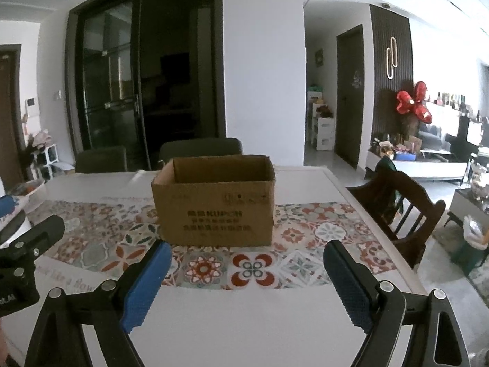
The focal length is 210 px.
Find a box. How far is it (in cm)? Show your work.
Pixel: (215, 200)
Endpoints: (153, 200), (274, 200)
Size in pixels = 274 − 153 = 121 px
True size ≈ 22.7 cm
Depth = focal length × true size ÷ size in pixels = 210 × 22.7 ÷ 121 = 39.4 cm
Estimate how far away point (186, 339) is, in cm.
23.4
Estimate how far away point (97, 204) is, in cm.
59.6
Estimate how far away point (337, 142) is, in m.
3.42
